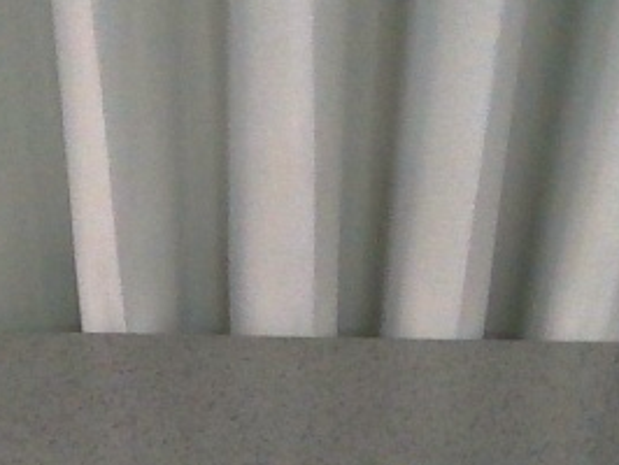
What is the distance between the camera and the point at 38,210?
656 millimetres

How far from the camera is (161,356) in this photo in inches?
24.81

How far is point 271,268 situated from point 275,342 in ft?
0.175

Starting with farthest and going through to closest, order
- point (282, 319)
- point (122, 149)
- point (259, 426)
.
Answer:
point (282, 319) → point (122, 149) → point (259, 426)

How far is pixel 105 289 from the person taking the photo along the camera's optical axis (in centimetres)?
64.4

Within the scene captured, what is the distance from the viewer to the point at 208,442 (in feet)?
1.777

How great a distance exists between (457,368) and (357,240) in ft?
0.379

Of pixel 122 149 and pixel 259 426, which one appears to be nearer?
pixel 259 426

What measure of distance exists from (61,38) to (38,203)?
0.466 ft

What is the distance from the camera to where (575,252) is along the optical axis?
649mm

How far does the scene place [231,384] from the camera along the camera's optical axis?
1.968ft

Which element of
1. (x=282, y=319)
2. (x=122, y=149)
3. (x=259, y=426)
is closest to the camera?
(x=259, y=426)

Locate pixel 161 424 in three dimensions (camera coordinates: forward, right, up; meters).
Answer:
(0.558, -0.091, -0.118)

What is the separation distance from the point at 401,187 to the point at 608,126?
0.135 metres

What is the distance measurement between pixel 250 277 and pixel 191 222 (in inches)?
2.31

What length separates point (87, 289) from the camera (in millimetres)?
649

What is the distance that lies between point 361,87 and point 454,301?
0.163 m

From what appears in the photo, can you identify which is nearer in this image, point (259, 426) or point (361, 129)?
point (259, 426)

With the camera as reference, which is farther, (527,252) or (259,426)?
(527,252)

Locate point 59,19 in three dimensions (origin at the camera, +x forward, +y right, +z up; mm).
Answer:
(552, -149, 126)

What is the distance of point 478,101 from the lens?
0.589m

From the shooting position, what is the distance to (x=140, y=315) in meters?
0.661

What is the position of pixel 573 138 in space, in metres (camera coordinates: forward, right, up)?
(0.630, 0.172, 0.060)
